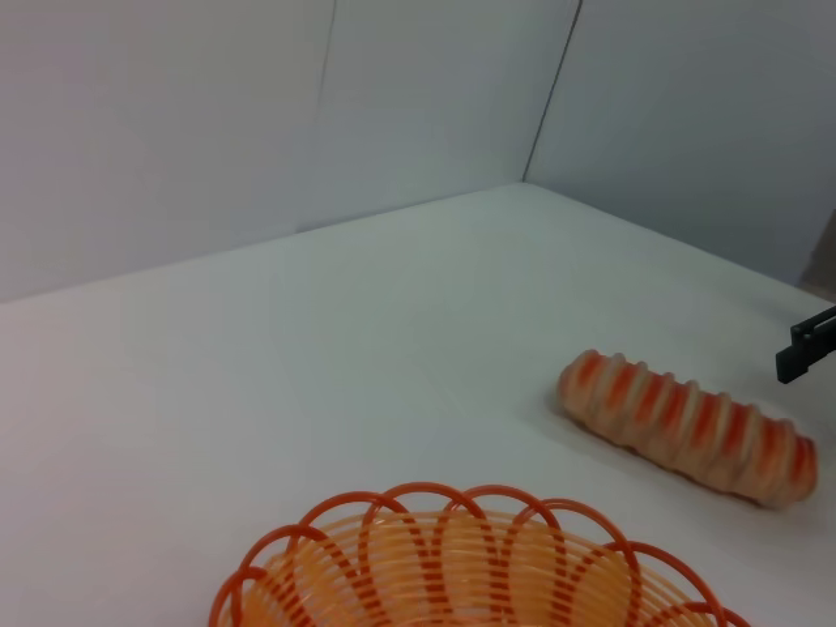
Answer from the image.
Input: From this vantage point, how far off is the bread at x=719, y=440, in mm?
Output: 412 millimeters.
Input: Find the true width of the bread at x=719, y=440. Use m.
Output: 0.046 meters.
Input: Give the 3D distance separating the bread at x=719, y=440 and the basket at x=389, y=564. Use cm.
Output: 19.9 centimeters.
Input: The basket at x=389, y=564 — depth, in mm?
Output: 307 millimeters.
